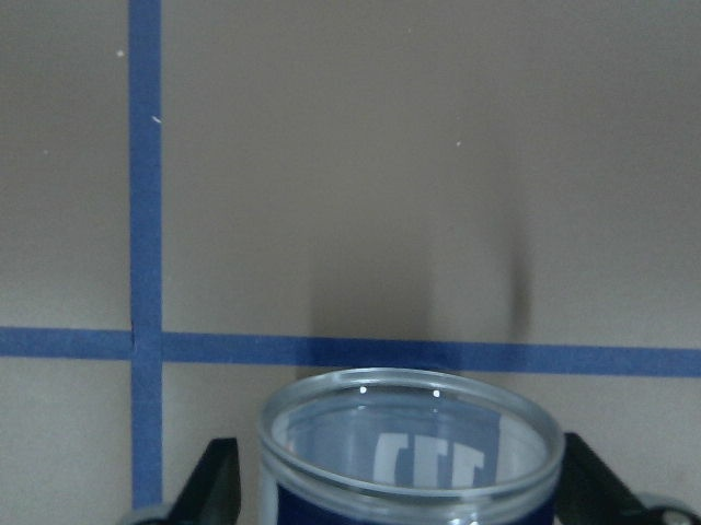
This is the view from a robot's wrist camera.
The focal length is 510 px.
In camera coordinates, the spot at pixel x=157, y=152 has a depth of 161 millimetres.
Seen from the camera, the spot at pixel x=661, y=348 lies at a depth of 170 millimetres.
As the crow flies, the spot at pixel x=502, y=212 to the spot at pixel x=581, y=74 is 50 millimetres.
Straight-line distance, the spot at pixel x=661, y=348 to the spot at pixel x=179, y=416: 163 millimetres.
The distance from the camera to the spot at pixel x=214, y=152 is 161 millimetres.
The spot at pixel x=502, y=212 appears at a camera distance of 165 millimetres.
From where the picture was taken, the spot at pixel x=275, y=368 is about 168 millimetres away.
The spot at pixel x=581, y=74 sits 161 millimetres from the camera.
